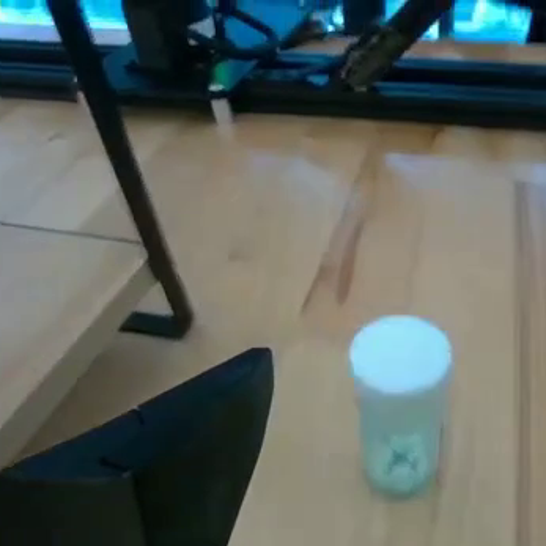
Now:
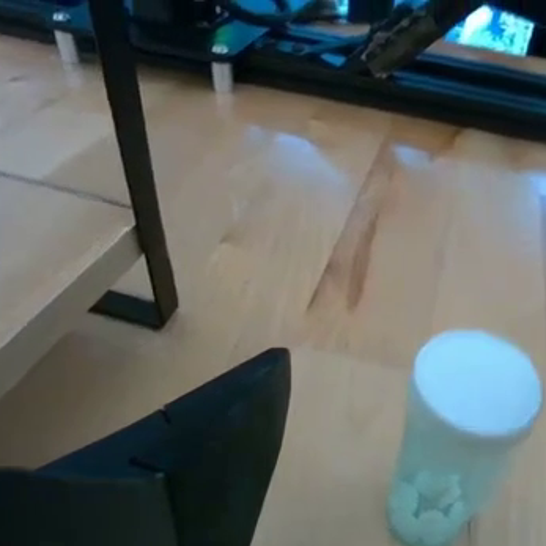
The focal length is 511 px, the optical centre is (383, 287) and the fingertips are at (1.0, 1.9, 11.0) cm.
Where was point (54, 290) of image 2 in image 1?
[86, 317]
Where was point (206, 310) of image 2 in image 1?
[218, 319]
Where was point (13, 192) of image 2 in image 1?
[46, 244]
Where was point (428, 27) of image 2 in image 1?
[396, 40]
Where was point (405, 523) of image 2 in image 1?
[383, 476]
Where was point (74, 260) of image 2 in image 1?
[100, 295]
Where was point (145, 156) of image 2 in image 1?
[146, 202]
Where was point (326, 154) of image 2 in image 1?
[318, 169]
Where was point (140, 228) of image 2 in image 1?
[152, 260]
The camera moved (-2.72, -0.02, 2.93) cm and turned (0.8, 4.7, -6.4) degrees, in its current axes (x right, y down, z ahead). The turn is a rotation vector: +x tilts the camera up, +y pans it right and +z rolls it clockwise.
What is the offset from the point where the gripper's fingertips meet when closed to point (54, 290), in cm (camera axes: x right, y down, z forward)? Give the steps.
Match in image 1: (86, 317)
Lens distortion: small
Without the rotation = (86, 317) rotated by (-0.8, -4.7, 6.4) degrees = (25, 288)
Parallax in x = 25 - 54 = -29 px
Pixels from centre = 25 - 383 = -358 px
Depth = (focal length * move right - pixels from centre * move ahead) / parallax = (511 * (-2.72) - (-358) * 2.93) / (-29) = (-1389.92 - (-1048.94)) / (-29) = -340.98 / (-29) = 11.8 cm
Right of the camera = (x - centre x) * depth / focal length = (54 - 383) * 11.8 / 511 = -7.6 cm
Down from the camera = (y - centre y) * depth / focal length = (290 - 287) * 11.8 / 511 = 0.1 cm
Offset = (right, down, depth) - fingertips = (-7.6, 0.1, 11.8) - (1.0, 1.9, 11.0) = (-8.6, -1.8, 0.8) cm
If I closed now, would that point be between the fingertips? no
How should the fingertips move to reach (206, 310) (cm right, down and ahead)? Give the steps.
Match in image 1: (218, 319)
Lens distortion: small
Without the rotation = (218, 319) rotated by (-0.8, -4.7, 6.4) degrees = (167, 306)
Parallax in x = 167 - 206 = -39 px
Pixels from centre = 167 - 383 = -216 px
Depth = (focal length * move right - pixels from centre * move ahead) / parallax = (511 * (-2.72) - (-216) * 2.93) / (-39) = (-1389.92 - (-632.88)) / (-39) = -757.04 / (-39) = 19.4 cm
Right of the camera = (x - centre x) * depth / focal length = (206 - 383) * 19.4 / 511 = -6.7 cm
Down from the camera = (y - centre y) * depth / focal length = (310 - 287) * 19.4 / 511 = 0.9 cm
Offset = (right, down, depth) - fingertips = (-6.7, 0.9, 19.4) - (1.0, 1.9, 11.0) = (-7.7, -1.0, 8.4) cm
If I closed now, would that point be between the fingertips? no
